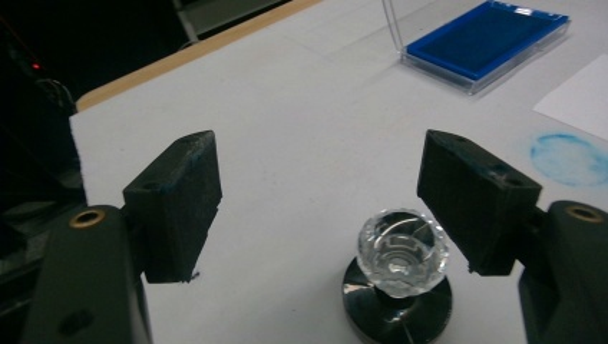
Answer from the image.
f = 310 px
Prompt: Estimate the faceted crystal ball's real width, not how big it looks in the image. Roughly is fine.
Response: 35 mm

Prompt: Report the depth value at the faceted crystal ball. Roughly is fine.
Response: 130 mm

